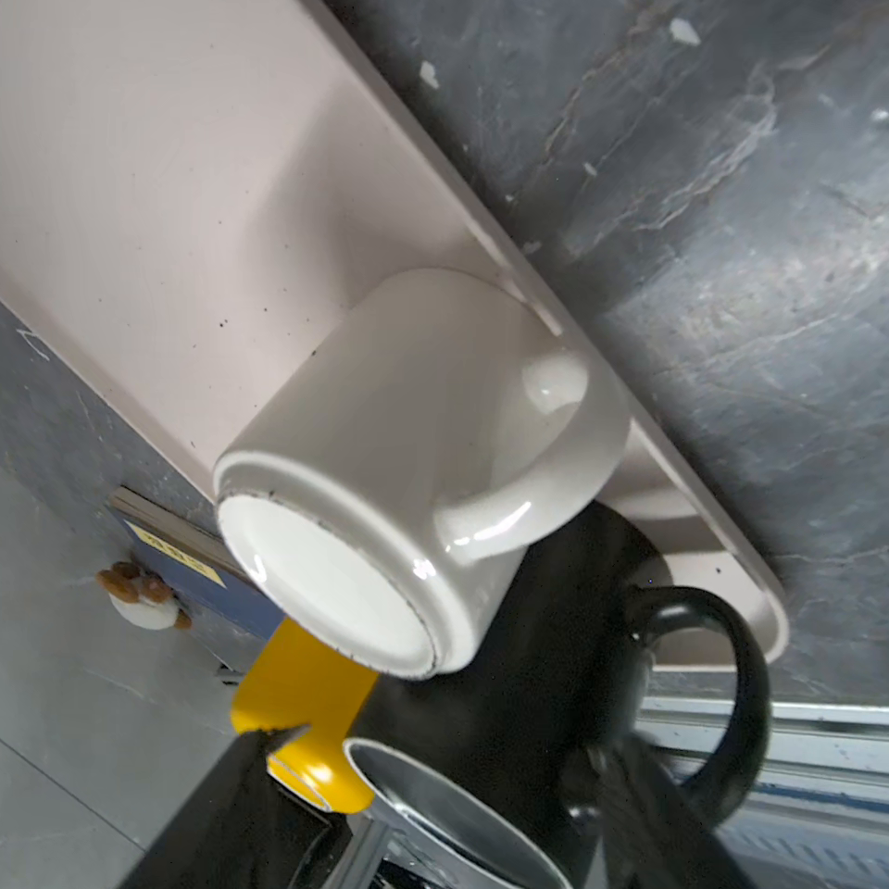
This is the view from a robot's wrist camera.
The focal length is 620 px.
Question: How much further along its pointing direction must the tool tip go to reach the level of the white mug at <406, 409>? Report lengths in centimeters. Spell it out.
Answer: seven centimetres

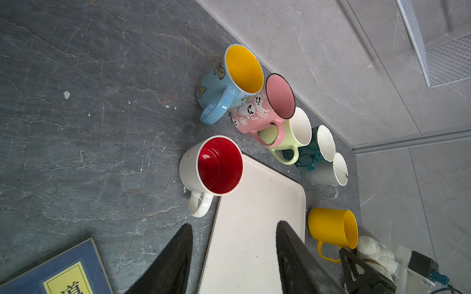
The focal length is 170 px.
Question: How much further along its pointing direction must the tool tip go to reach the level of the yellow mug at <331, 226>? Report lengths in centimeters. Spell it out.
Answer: twenty-one centimetres

